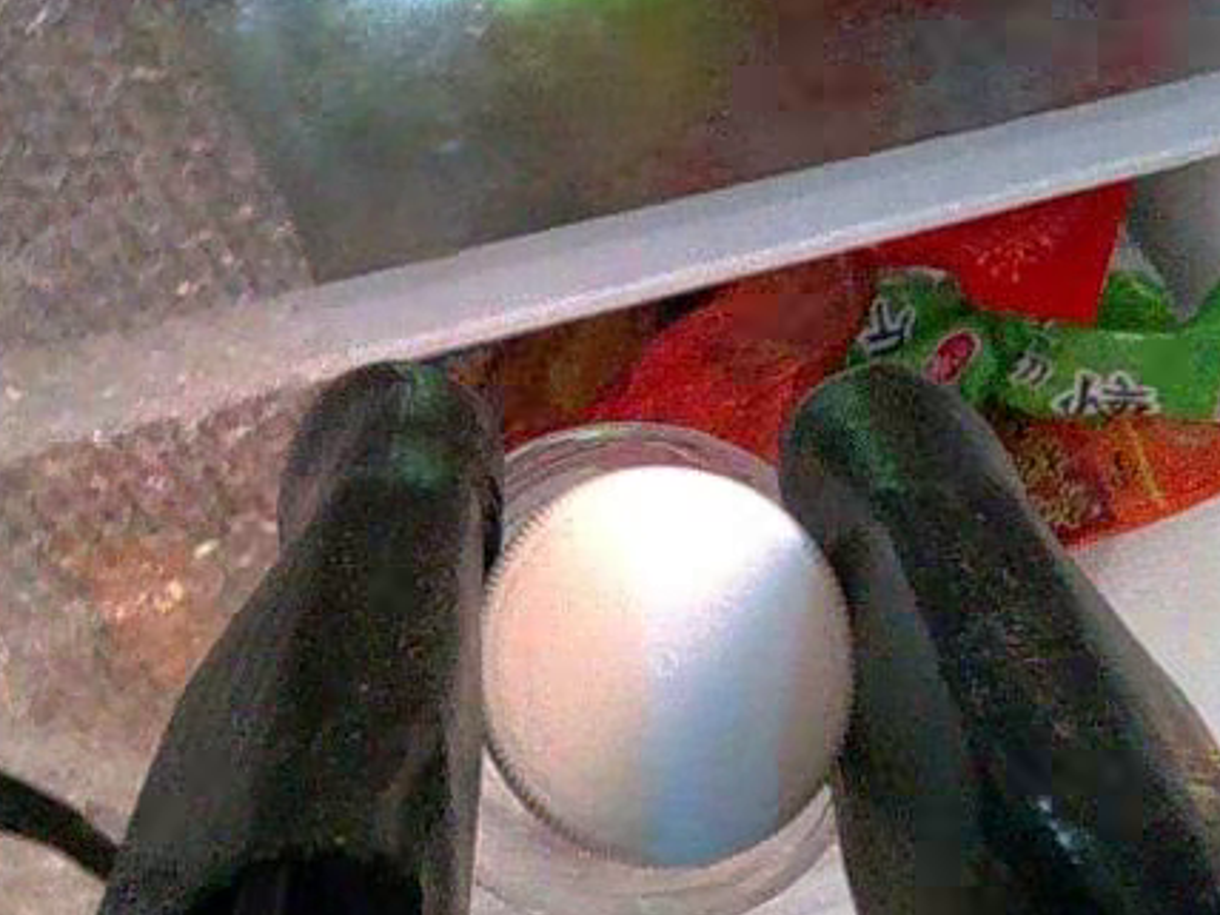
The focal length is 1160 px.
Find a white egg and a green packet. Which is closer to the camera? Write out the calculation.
White egg: pixel (668, 676), depth: about 7.6 cm
Green packet: pixel (1135, 363), depth: about 45.7 cm
Depths: 7.6 < 45.7
Closer: white egg
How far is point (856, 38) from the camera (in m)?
0.45
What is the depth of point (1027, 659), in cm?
6.3
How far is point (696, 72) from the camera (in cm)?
43.0
